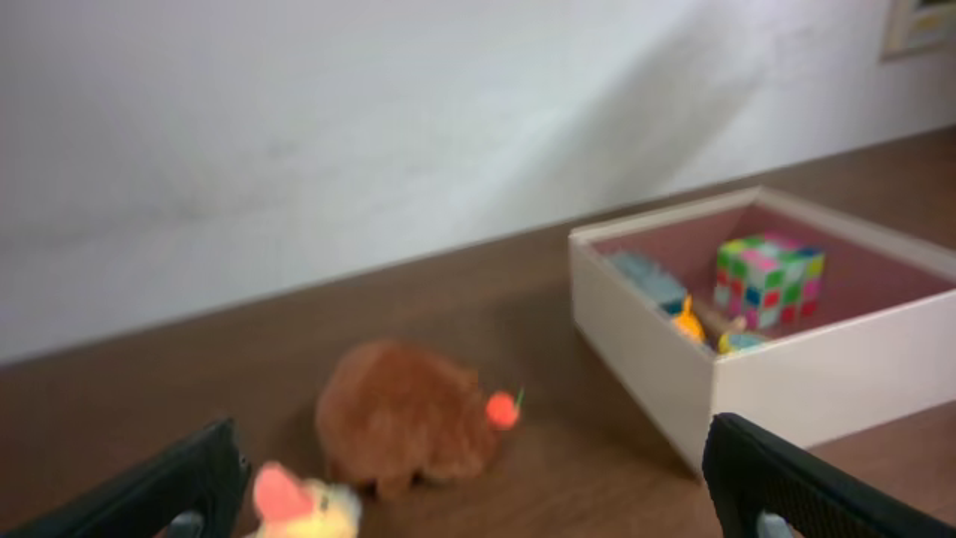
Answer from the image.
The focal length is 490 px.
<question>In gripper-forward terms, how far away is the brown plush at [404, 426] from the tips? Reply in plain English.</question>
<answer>Around 0.145 m forward.</answer>
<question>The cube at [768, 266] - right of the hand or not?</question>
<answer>yep</answer>
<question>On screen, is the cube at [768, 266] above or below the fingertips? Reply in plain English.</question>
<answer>The cube at [768, 266] appears above the fingertips in the shot.</answer>
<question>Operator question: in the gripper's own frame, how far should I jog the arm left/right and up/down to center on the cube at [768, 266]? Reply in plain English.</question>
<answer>Move 0.231 m right and 0.095 m down.</answer>
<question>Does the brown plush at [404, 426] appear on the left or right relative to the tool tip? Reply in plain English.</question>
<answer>The brown plush at [404, 426]? left.</answer>
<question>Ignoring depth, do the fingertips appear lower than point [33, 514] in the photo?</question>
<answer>Nope.</answer>
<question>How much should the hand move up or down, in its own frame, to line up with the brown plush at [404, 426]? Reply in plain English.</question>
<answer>It's 0.136 m down.</answer>
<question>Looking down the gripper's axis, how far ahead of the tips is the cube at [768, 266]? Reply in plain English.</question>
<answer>The cube at [768, 266] is 0.278 m ahead.</answer>
